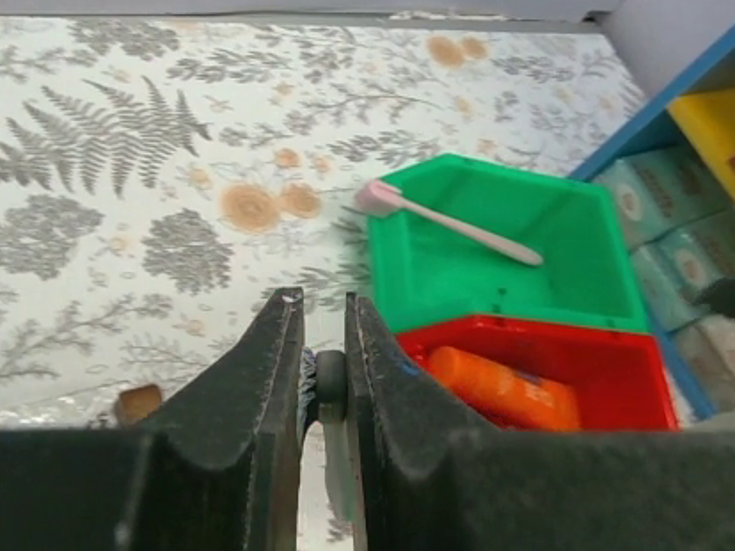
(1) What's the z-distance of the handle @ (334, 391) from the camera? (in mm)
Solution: That's 126 millimeters.
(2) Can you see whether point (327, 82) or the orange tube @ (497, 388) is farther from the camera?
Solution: I'd go with point (327, 82).
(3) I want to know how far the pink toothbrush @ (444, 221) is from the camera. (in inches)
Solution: Estimated at 19.8 inches.
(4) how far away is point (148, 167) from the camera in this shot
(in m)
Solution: The camera is 0.468 meters from point (148, 167).
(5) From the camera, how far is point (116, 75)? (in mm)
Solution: Close to 492 millimeters.
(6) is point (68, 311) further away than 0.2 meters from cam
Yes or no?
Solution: Yes.
